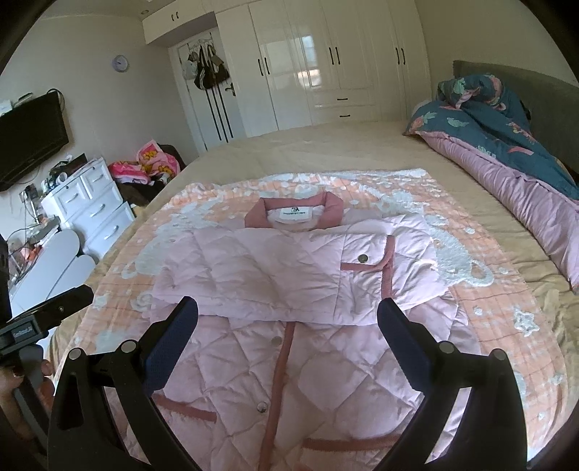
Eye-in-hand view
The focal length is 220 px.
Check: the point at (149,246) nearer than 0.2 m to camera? No
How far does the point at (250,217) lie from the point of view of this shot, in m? 0.518 m
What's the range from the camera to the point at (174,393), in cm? 21.8 cm
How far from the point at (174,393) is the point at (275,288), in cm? 21.7 cm
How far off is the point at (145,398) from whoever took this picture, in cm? 4.2 cm
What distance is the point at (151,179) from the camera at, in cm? 161.7 cm
